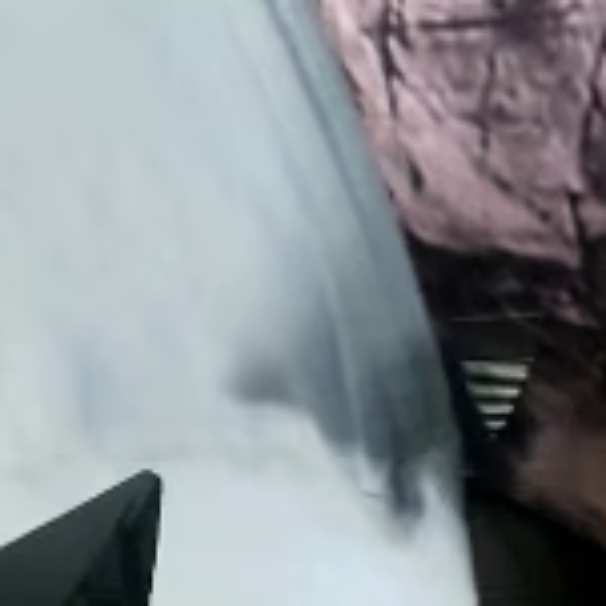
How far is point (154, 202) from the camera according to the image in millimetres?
174

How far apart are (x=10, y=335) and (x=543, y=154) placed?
13.6 centimetres

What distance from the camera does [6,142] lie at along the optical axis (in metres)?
0.182

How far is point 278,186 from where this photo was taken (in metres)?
0.160

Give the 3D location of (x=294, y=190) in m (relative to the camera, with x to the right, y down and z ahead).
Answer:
(-0.001, -0.019, 0.159)

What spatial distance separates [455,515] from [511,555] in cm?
5.6

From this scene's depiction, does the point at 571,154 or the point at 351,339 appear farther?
the point at 351,339

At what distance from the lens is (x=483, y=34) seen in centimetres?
13.0

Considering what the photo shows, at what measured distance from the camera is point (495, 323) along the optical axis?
16.3 cm

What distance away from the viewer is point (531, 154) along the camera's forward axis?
0.139m

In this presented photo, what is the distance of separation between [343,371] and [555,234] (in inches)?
2.01

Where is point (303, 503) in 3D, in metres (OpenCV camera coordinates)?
(0.000, 0.045, 0.206)

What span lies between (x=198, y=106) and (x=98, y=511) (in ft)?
0.224

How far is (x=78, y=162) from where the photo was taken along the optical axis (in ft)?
0.579

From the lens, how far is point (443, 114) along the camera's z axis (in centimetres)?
14.1

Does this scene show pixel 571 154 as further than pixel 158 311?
No

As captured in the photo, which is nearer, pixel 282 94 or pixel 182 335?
pixel 282 94

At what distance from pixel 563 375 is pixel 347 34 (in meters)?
0.070

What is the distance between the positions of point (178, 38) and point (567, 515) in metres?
0.119

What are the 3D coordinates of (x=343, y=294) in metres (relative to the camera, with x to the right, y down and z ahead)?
(0.007, -0.001, 0.168)

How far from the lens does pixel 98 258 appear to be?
0.189 m
